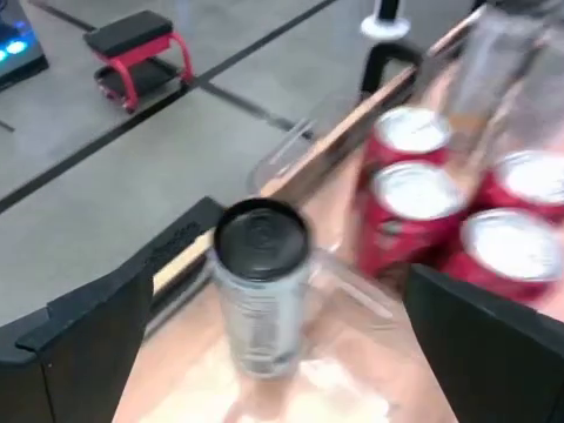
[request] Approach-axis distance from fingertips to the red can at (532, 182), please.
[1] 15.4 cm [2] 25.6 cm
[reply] 1
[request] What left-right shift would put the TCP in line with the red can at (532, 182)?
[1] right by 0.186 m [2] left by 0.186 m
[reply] 1
